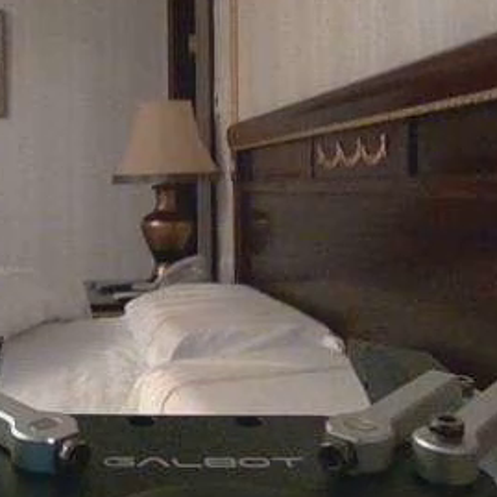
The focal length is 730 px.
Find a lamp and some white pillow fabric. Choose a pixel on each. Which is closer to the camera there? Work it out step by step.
Lamp: at (165, 154), depth ≈ 274.0 cm
White pillow fabric: at (191, 320), depth ≈ 165.6 cm
Comparison: 165.6 < 274.0
Answer: white pillow fabric
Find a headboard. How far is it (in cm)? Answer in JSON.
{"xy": [477, 207], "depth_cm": 105.8}
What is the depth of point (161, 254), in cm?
285.5
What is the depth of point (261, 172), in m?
2.150
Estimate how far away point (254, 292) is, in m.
2.020
